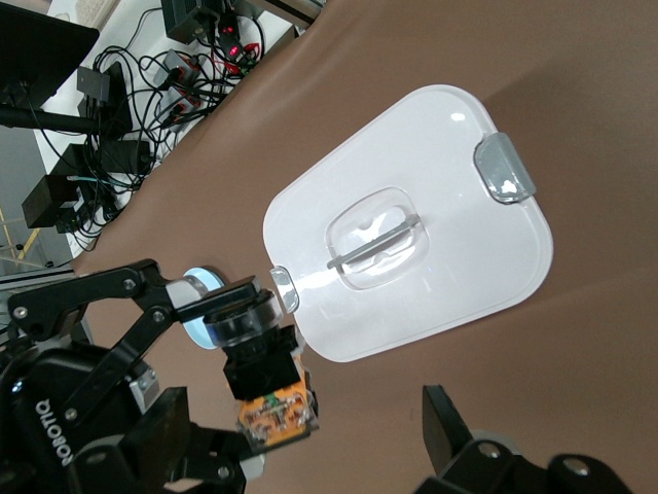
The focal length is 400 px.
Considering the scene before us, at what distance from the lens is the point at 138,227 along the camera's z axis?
1037 millimetres

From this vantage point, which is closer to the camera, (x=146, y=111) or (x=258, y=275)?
(x=258, y=275)

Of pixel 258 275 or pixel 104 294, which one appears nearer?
pixel 104 294

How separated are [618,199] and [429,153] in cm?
22.8

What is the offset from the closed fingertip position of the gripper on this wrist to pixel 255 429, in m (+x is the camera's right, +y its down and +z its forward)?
(-0.026, 0.029, 0.030)

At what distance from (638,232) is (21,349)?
55.1 cm

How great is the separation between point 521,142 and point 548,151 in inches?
1.30

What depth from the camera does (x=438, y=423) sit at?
123 millimetres

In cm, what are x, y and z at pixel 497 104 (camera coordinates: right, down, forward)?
(21.0, -18.2, 50.1)

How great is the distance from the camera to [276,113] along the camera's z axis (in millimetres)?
713

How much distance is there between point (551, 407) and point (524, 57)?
1.437ft

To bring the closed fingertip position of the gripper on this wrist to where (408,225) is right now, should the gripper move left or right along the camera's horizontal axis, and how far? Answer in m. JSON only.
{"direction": "right", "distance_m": 0.091}

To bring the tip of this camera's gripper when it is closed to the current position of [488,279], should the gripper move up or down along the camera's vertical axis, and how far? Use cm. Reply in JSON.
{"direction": "up", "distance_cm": 3.0}

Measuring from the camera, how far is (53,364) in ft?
0.644

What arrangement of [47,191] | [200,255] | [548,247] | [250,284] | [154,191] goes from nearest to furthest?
[250,284], [548,247], [200,255], [154,191], [47,191]

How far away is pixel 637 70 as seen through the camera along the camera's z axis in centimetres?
41.8

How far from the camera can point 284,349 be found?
18.7 centimetres

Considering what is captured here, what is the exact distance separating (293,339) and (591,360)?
0.447 metres

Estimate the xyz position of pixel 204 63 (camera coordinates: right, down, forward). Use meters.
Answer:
(-0.263, -0.382, 0.815)

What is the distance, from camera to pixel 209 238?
0.869m

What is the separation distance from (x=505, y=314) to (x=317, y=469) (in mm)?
487

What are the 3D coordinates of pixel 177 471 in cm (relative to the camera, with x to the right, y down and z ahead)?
(-8.0, 11.6, 20.5)

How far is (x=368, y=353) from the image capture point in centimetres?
48.0

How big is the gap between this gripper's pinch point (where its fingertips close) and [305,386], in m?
0.027

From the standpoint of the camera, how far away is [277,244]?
538mm

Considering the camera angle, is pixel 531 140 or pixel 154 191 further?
pixel 154 191

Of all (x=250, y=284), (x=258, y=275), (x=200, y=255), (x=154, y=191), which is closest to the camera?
(x=250, y=284)
